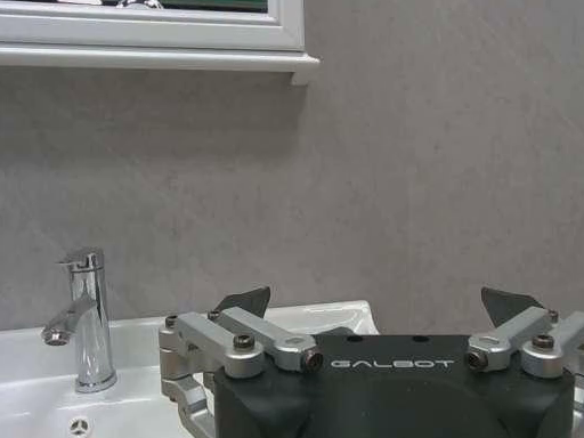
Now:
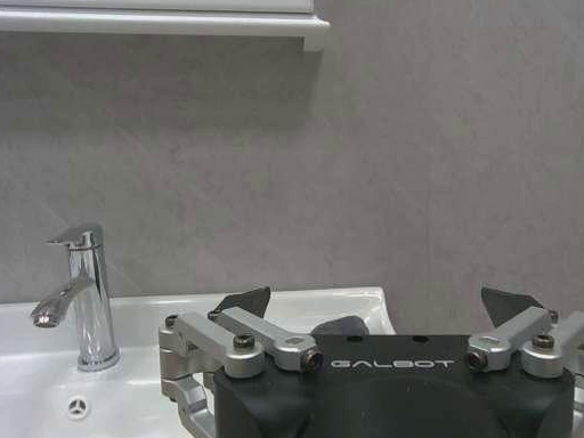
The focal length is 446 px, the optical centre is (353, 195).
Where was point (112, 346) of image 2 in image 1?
[110, 367]
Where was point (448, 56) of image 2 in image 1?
[420, 89]
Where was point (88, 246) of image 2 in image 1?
[90, 268]
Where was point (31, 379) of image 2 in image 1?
[28, 403]
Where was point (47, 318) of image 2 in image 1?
[58, 335]
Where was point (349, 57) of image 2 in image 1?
[332, 90]
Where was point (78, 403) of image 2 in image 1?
[80, 423]
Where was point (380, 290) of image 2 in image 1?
[366, 303]
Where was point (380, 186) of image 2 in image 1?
[362, 206]
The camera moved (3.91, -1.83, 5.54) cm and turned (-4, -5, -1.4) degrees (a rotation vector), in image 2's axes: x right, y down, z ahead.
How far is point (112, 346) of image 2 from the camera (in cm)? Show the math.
In image 1: (110, 367)
Lens distortion: small
Without the rotation = (110, 367) rotated by (4, 5, 1.4) degrees = (160, 321)
Shift in x = 160 − 112 = 48 px
Pixels from centre = 160 − 353 = -193 px
Depth = (focal length × move right − pixels from centre × move ahead) / shift = (446 × 3.91 − (-193) × 5.54) / 48 = (1743.86 − (-1069.22)) / 48 = 2813.08 / 48 = 58.6 cm
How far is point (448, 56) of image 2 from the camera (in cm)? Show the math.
In image 1: (420, 89)
Lens distortion: small
Without the rotation = (420, 89) rotated by (4, 5, 1.4) degrees = (465, 56)
Shift in x = 465 − 448 = 17 px
Pixels from centre = 465 − 353 = 112 px
Depth = (focal length × move right − pixels from centre × move ahead) / shift = (446 × 3.91 − 112 × 5.54) / 17 = (1743.86 − 620.48) / 17 = 1123.38 / 17 = 66.1 cm
